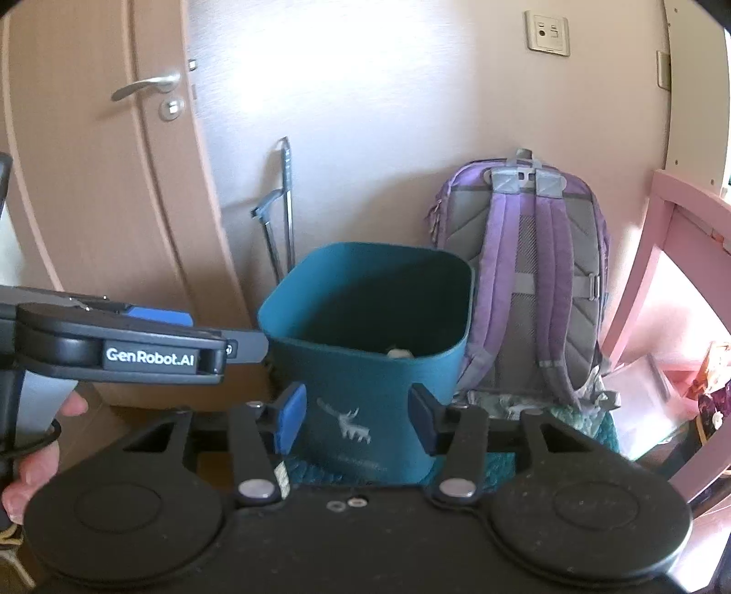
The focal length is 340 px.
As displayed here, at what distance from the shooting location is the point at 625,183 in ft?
1.644

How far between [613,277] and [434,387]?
0.626m

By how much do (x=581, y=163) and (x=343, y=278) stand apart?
0.520 metres

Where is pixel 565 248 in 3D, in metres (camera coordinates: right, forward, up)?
(0.344, 0.477, 0.100)

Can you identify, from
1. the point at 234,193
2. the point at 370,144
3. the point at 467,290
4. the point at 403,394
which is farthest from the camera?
the point at 234,193

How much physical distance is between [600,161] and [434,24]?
0.412m

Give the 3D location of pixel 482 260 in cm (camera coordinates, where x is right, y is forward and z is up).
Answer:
(20.3, 51.7, 7.9)

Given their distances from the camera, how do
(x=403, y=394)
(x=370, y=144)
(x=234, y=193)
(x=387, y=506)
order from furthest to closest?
(x=234, y=193) > (x=370, y=144) > (x=403, y=394) > (x=387, y=506)

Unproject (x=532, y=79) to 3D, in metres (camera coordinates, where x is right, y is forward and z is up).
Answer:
(0.324, 0.456, 0.422)

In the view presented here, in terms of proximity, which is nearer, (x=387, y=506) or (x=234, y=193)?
(x=387, y=506)

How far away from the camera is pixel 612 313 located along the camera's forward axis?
2.170ft

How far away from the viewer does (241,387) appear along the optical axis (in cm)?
99.6

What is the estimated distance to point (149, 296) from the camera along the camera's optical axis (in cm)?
79.9

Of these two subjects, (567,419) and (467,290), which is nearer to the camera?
(467,290)

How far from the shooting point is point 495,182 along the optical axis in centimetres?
52.2

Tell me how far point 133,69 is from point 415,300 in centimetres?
74.6

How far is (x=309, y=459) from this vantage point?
0.509 metres

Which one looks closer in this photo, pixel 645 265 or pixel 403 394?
pixel 403 394

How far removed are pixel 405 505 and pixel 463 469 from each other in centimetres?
1.6

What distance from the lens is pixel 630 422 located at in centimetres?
55.9

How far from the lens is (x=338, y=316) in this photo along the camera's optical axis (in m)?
0.544

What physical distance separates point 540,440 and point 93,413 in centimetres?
157.2

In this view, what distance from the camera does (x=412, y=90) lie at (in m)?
0.533
